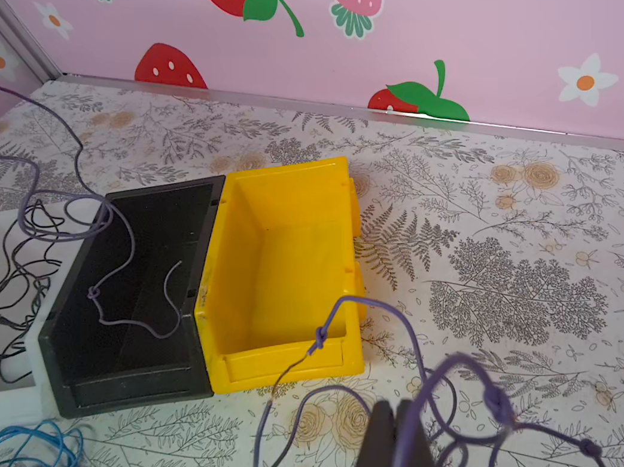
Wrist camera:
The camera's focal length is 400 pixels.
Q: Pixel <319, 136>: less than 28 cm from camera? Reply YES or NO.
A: NO.
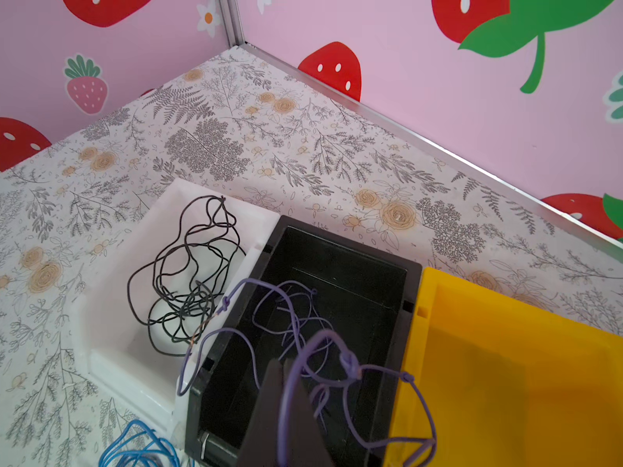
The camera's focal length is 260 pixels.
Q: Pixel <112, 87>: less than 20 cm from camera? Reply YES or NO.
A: NO.
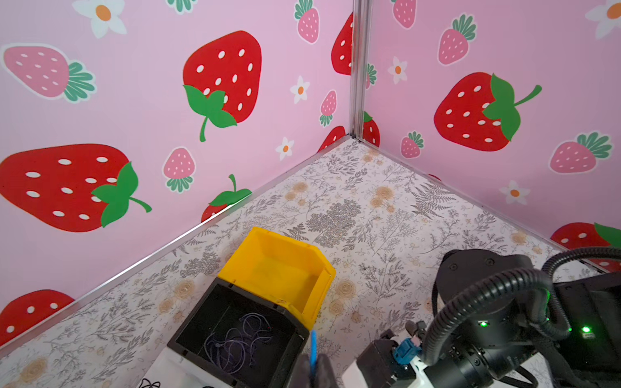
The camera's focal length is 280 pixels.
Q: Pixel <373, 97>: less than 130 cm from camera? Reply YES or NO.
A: YES.
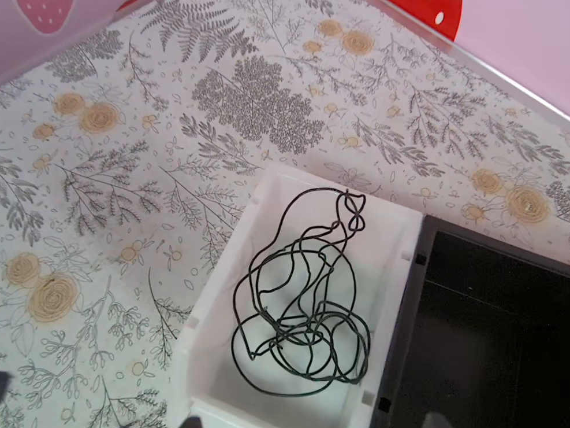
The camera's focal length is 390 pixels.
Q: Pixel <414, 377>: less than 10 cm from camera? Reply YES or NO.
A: NO.
